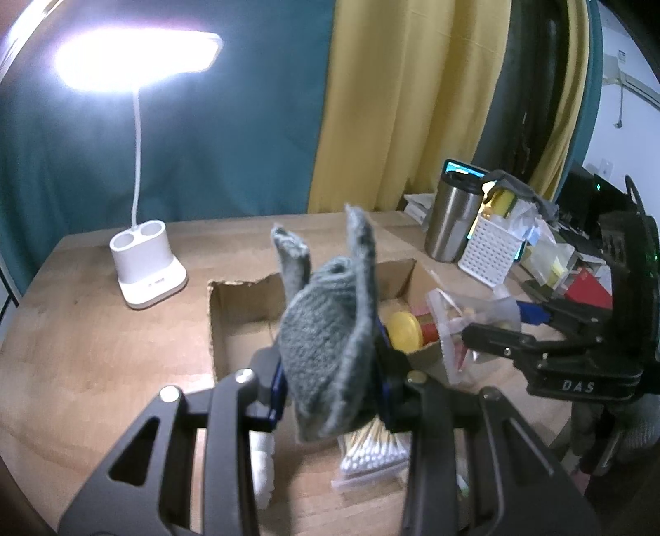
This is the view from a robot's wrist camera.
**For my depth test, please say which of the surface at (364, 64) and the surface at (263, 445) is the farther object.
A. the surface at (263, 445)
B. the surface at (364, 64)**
B

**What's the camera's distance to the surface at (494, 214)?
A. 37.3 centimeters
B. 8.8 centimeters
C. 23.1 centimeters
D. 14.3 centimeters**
A

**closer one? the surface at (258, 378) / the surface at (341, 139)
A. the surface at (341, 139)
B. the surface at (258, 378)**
B

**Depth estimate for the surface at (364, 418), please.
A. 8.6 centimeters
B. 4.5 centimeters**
A

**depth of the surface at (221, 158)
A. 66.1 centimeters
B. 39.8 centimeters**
B

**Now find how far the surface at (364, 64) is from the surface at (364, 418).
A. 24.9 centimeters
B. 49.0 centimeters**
B

